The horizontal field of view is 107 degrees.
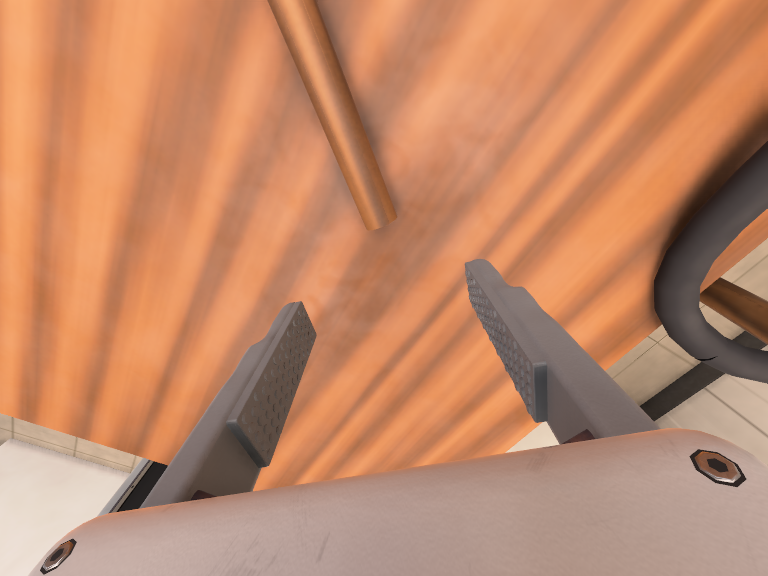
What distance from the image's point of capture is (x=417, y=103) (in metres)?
0.17

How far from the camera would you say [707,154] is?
0.582 ft

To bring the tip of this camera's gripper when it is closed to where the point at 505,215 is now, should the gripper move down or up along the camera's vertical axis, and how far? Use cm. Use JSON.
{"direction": "up", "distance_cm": 5.4}

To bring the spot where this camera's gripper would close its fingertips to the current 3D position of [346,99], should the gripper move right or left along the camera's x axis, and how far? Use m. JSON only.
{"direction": "left", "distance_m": 0.021}

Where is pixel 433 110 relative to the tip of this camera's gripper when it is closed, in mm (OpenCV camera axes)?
(28, -109, 22)

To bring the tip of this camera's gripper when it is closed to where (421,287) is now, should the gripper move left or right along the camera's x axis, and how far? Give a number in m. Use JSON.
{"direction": "right", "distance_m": 0.028}

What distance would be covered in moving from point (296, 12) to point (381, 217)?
0.336 ft

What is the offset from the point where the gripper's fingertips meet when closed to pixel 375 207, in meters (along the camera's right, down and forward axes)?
(-0.006, -0.053, 0.026)

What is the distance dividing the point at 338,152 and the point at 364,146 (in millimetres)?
15

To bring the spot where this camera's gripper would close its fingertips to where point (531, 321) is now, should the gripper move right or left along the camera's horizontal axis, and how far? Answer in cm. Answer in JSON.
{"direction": "right", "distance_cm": 4.2}

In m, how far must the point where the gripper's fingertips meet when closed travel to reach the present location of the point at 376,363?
0.12

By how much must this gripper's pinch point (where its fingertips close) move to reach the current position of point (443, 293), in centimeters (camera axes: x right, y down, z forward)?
(4.5, 0.0, 7.6)

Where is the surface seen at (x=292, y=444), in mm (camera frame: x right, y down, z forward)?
(-98, 167, 305)

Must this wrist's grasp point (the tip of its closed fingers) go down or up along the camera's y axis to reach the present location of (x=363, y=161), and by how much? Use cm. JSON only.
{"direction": "up", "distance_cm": 7.6}

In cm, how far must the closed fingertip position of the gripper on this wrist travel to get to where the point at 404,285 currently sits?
7.5

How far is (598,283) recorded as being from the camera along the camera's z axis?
217 mm

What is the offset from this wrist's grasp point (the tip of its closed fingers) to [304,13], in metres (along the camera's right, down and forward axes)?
(-0.038, -0.132, -0.013)

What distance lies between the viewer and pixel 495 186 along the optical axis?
187mm

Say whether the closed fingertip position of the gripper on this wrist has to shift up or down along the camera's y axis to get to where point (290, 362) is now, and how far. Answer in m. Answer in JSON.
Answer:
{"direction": "down", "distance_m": 0.026}
